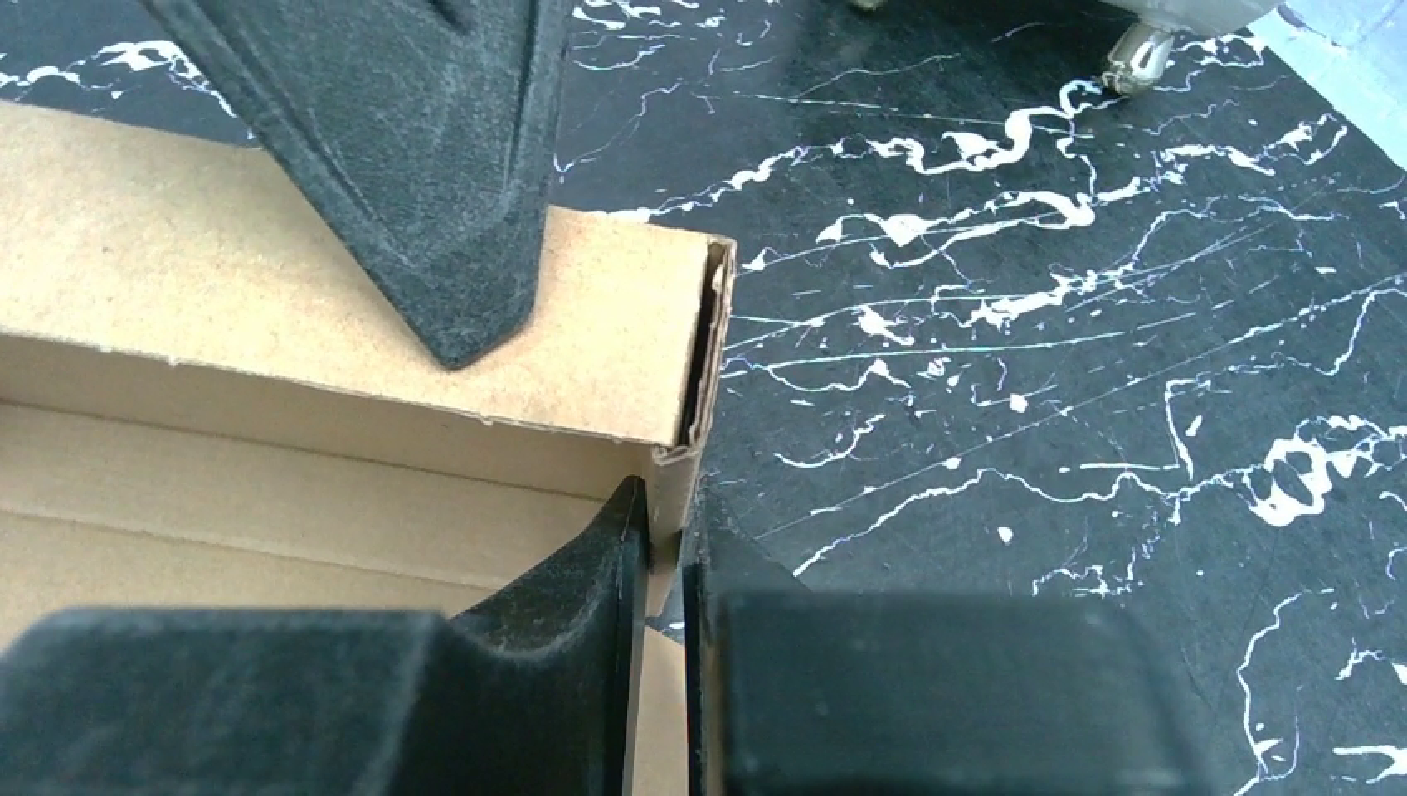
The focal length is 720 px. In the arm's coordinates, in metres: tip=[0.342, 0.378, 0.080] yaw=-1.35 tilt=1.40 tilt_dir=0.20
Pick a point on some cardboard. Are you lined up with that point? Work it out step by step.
Cardboard: pixel (256, 460)
Going straight down, the gripper lands at: (666, 490)
Error right in the picture ≈ -0.111 m
Error up in the picture ≈ 0.029 m
Picture right, in the arm's axes = (cos(yaw), sin(yaw)) = (cos(-1.35), sin(-1.35)) = (0.219, -0.976)
Picture up, in the arm's axes = (-sin(yaw), cos(yaw)) = (0.976, 0.219)
Move = error right × picture right + error up × picture up = -0.111 × (0.219, -0.976) + 0.029 × (0.976, 0.219) = (0.004, 0.115) m
Goal = tip + move = (0.342, 0.378) + (0.004, 0.115) = (0.346, 0.493) m
Length of the move = √(0.004² + 0.115²) = 0.115 m
Lined up (within 0.02 m)? 0.115 ≥ 0.02, so no
